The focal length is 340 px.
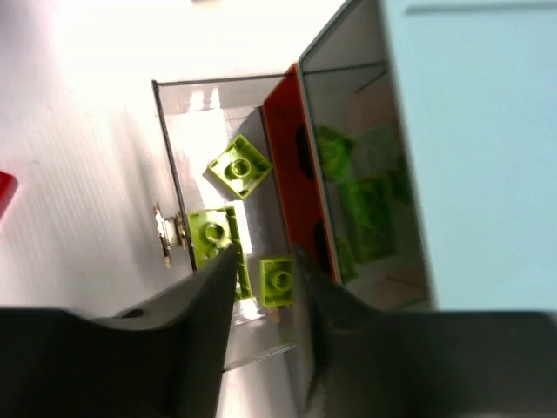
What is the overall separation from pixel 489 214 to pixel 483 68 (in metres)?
0.06

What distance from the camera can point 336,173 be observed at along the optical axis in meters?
0.18

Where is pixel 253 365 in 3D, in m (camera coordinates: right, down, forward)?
(-0.025, 0.152, 0.342)

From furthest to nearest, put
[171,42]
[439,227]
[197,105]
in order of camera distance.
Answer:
[171,42]
[197,105]
[439,227]

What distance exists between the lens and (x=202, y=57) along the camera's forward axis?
1.077ft

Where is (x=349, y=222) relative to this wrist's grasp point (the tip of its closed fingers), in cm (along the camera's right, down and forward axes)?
(4.3, -1.2, 2.7)

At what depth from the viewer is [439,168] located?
0.415ft

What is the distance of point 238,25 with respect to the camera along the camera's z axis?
341mm

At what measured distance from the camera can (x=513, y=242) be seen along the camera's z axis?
14.0 cm

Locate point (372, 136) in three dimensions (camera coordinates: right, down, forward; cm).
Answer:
(3.9, -3.2, 14.2)

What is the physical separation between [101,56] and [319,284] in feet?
1.01

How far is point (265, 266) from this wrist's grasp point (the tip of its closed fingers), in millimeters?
87

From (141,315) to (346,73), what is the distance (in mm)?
128

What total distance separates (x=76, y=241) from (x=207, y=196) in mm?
143

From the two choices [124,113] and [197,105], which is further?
[124,113]

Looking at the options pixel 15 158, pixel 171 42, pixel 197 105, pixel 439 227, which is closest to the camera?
pixel 439 227

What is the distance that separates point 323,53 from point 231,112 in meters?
0.10

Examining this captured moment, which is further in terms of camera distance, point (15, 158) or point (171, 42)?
point (171, 42)

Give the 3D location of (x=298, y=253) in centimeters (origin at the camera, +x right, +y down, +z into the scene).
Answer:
(0.8, 1.5, 13.2)

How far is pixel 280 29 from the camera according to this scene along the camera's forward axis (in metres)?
0.35

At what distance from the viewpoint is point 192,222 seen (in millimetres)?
219

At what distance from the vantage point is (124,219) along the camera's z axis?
304 millimetres

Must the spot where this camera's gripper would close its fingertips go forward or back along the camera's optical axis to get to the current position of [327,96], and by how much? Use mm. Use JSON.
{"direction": "forward", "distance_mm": 19}

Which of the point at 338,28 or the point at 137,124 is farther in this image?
the point at 137,124

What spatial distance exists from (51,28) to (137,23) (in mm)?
70

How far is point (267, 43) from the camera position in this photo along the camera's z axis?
350mm

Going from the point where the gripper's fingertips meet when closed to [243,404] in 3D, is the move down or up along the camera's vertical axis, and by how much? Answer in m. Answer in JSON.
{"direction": "down", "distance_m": 0.173}
